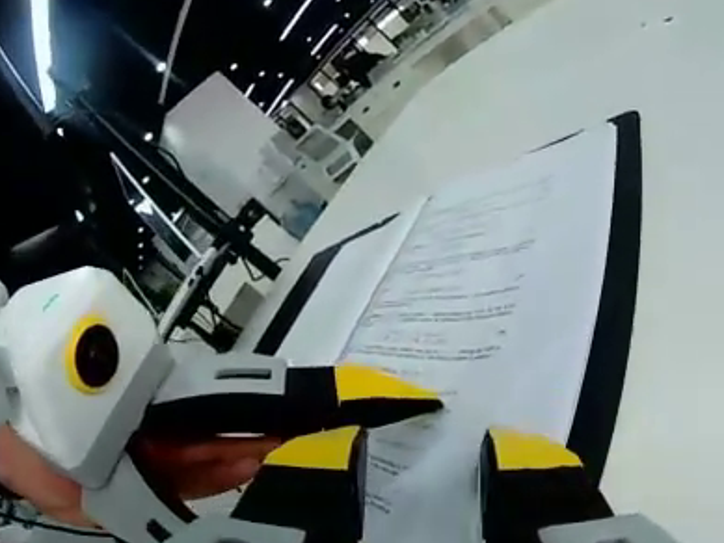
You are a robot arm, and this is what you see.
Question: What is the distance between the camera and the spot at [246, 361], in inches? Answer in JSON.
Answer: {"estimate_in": 7.0}

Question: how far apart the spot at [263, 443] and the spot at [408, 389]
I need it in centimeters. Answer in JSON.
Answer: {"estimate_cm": 8.0}

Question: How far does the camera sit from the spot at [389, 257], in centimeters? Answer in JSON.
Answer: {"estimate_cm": 33.6}

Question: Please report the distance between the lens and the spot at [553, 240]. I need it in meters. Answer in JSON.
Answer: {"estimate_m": 0.182}

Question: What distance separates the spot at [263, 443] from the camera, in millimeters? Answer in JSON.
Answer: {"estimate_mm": 182}

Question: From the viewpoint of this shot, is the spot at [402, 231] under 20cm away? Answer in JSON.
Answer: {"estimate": false}

